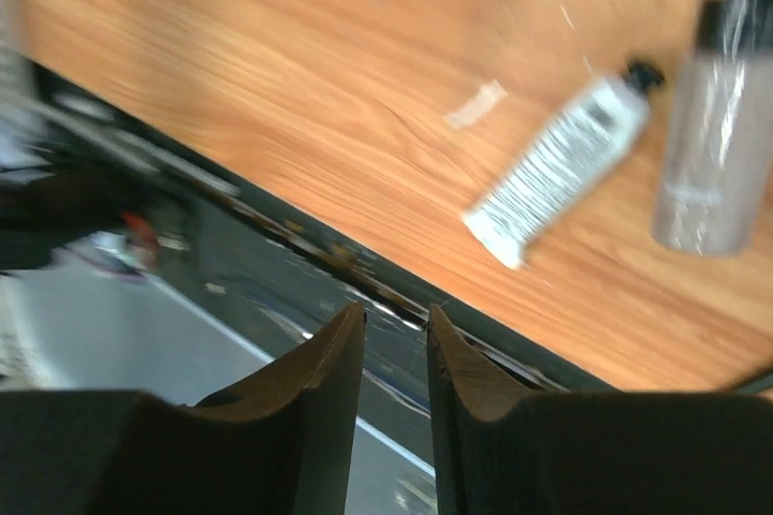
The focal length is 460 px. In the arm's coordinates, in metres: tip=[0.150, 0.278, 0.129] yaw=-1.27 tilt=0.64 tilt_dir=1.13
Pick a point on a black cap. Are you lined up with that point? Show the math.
Black cap: pixel (744, 26)
Going straight down, the gripper lands at: (500, 213)
Offset right in the picture: about 0.080 m
Offset up in the picture: about 0.084 m
Picture right, in the arm's axes = (cos(yaw), sin(yaw)) = (cos(-1.27), sin(-1.27)) = (0.296, -0.955)
Picture up, in the arm's axes = (-sin(yaw), cos(yaw)) = (0.955, 0.296)
Move = offset right * picture right + offset up * picture up = 0.080 * (0.296, -0.955) + 0.084 * (0.955, 0.296) = (0.104, -0.052) m
New position = tip + move = (0.150, 0.278) + (0.104, -0.052) = (0.254, 0.226) m
Distance to move = sqrt(0.104^2 + (-0.052)^2) = 0.116 m
Lined up (within 0.02 m)? 0.116 >= 0.02, so no
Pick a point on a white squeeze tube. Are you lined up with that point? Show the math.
White squeeze tube: pixel (586, 140)
Going straight down, the gripper lands at: (500, 213)
Offset right in the picture: about 0.036 m
Offset up in the picture: about 0.041 m
Picture right, in the arm's axes = (cos(yaw), sin(yaw)) = (cos(-1.27), sin(-1.27)) = (0.296, -0.955)
Picture up, in the arm's axes = (-sin(yaw), cos(yaw)) = (0.955, 0.296)
Move = offset right * picture right + offset up * picture up = 0.036 * (0.296, -0.955) + 0.041 * (0.955, 0.296) = (0.050, -0.022) m
New position = tip + move = (0.150, 0.278) + (0.050, -0.022) = (0.200, 0.256) m
Distance to move = sqrt(0.050^2 + (-0.022)^2) = 0.055 m
Lined up (within 0.02 m)? 0.055 >= 0.02, so no
